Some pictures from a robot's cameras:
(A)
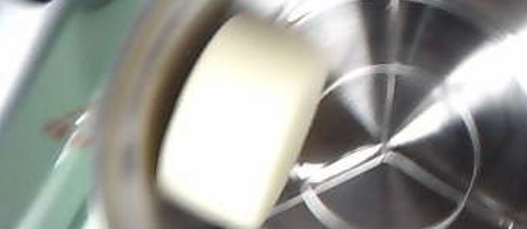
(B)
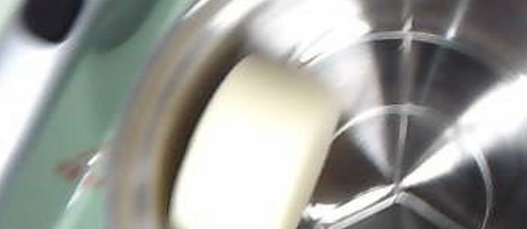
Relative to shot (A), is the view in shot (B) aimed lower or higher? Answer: Higher
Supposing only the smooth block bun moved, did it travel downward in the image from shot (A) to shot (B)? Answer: Yes
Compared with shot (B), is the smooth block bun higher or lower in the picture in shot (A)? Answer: Higher
